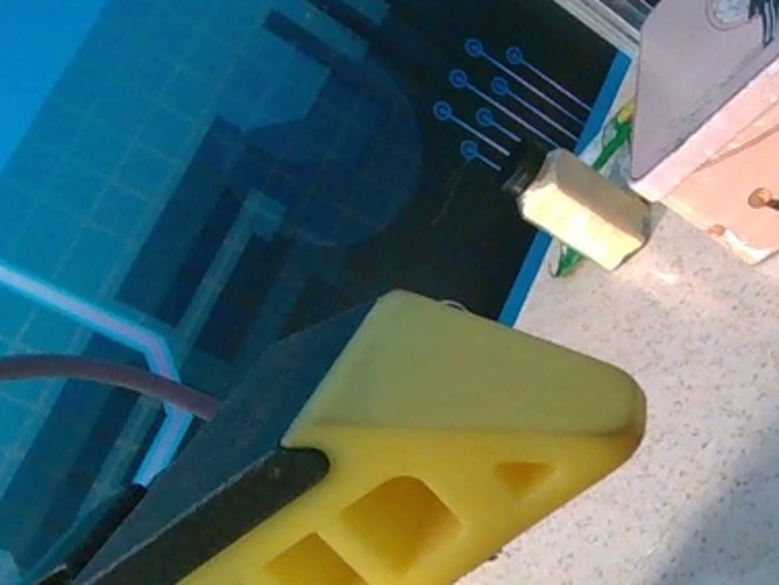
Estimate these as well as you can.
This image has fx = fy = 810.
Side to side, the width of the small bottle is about 2.1 inches.
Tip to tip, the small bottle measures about 4.2 inches.
